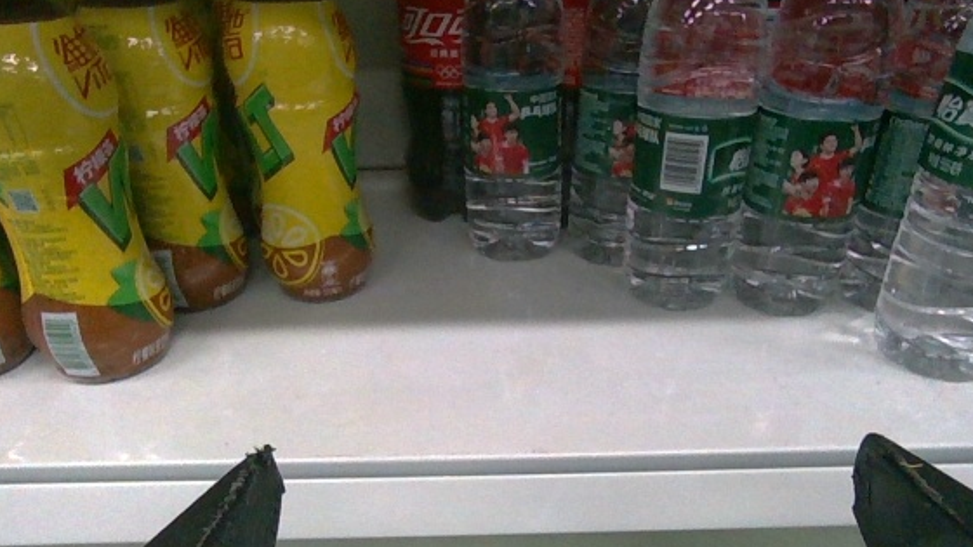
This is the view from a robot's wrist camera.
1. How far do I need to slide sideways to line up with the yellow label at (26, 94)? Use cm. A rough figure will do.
Best guess: 20 centimetres left.
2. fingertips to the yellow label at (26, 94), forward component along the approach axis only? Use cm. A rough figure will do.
21 centimetres ahead.
